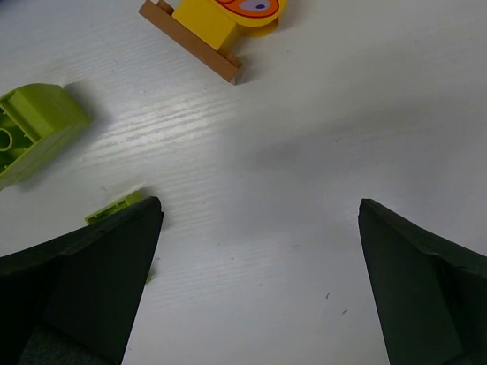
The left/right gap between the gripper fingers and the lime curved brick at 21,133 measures 13.9 centimetres left.
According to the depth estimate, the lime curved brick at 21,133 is 19.8 centimetres from the camera.
